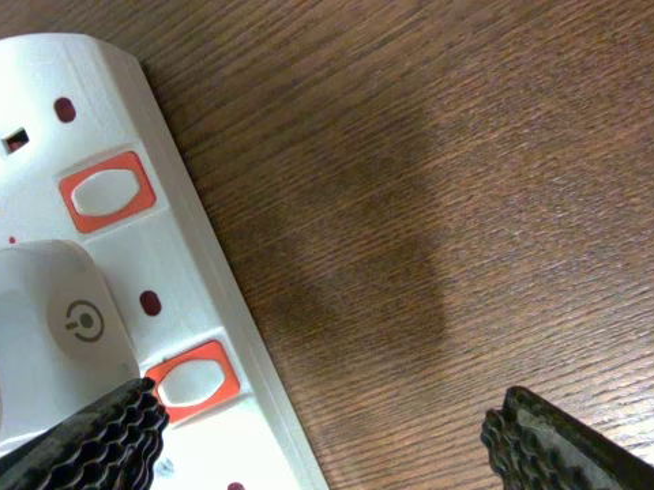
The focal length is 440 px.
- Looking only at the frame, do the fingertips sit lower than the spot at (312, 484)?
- No.
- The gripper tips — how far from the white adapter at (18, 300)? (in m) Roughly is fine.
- That's about 0.07 m.
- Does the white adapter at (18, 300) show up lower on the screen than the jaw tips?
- No.
